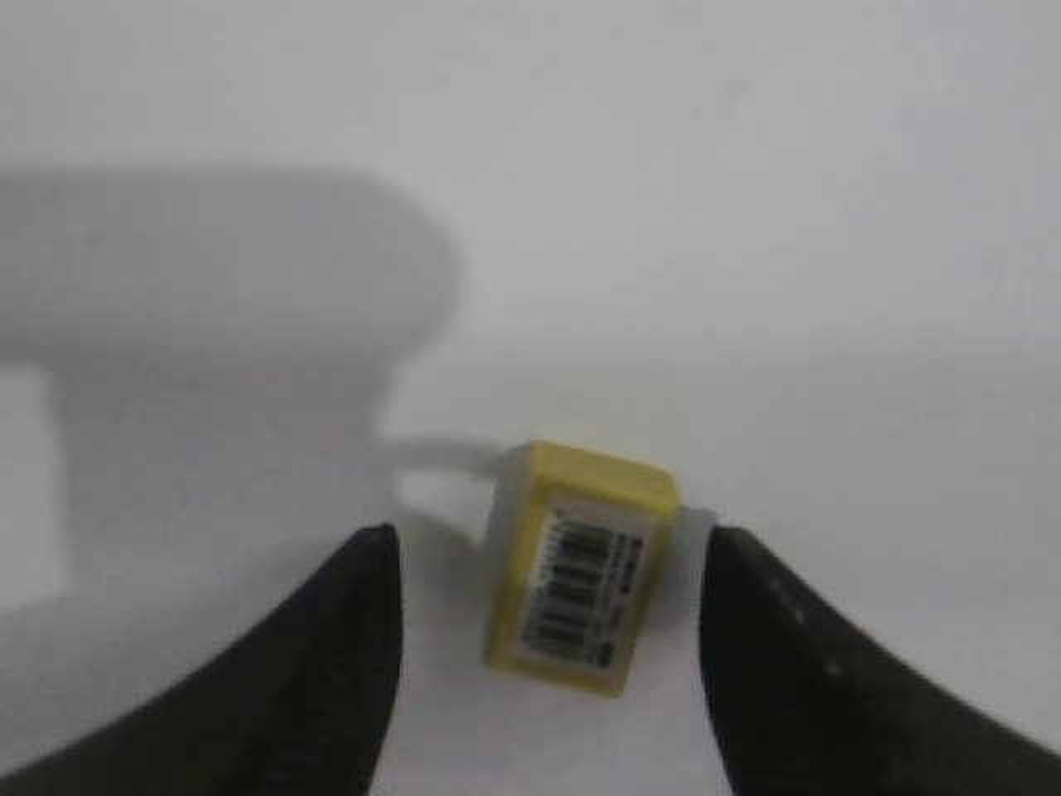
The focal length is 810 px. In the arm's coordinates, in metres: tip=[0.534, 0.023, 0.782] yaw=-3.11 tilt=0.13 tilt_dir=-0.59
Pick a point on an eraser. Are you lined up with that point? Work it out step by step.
Eraser: pixel (582, 566)
Going straight down, the gripper lands at: (546, 582)
Error right in the picture ≈ 0.005 m
Error up in the picture ≈ 0.007 m
Picture right, in the arm's axes = (cos(yaw), sin(yaw)) = (cos(-3.11), sin(-3.11)) = (-1.000, -0.032)
Picture up, in the arm's axes = (-sin(yaw), cos(yaw)) = (0.032, -1.000)
Move = error right × picture right + error up × picture up = 0.005 × (-1.000, -0.032) + 0.007 × (0.032, -1.000) = (-0.005, -0.007) m
Target = tip + move = (0.534, 0.023) + (-0.005, -0.007) = (0.529, 0.016) m
Distance to move = √((-0.005)² + (-0.007)²) = 0.009 m
Lined up (within 0.02 m)? 0.009 < 0.02, so yes
